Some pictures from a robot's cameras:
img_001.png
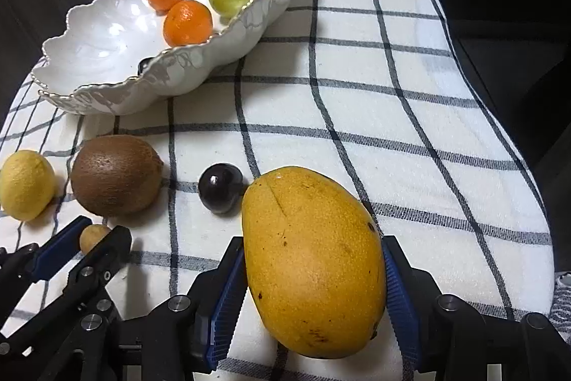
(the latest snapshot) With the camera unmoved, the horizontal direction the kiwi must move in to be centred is right.
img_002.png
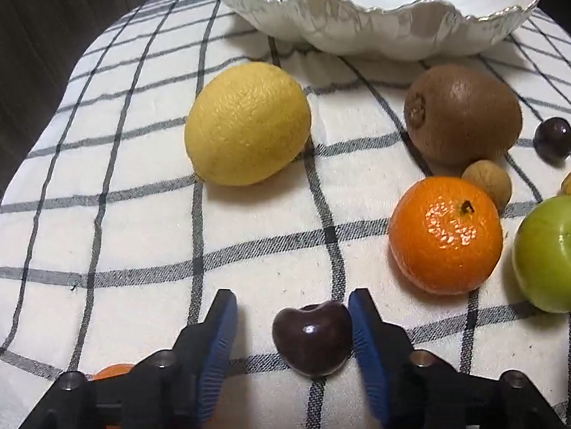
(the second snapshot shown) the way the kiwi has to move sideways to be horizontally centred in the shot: left.
